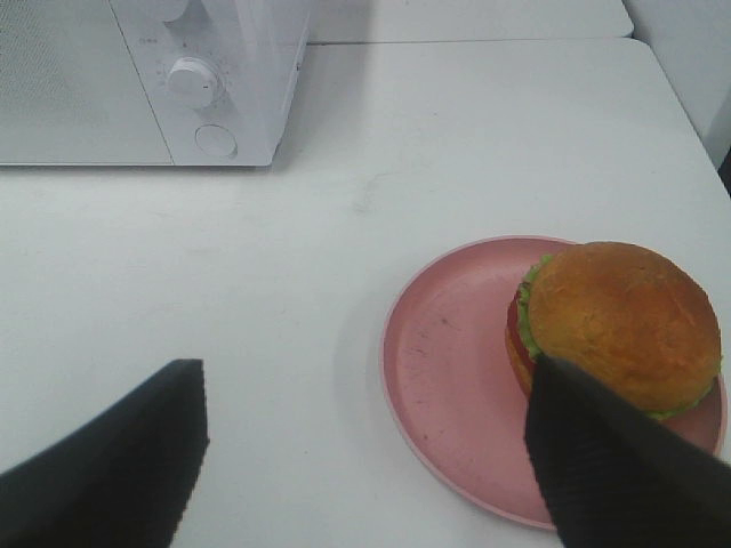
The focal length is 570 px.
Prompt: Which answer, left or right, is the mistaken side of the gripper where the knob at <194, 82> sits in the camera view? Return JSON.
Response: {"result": "right"}

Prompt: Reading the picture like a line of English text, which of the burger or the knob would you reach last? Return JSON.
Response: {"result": "the burger"}

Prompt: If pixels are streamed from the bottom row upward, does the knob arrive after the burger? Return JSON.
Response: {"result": "yes"}

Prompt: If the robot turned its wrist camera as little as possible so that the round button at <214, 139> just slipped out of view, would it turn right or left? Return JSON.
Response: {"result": "right"}

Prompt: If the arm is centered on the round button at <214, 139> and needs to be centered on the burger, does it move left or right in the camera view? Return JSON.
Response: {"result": "right"}

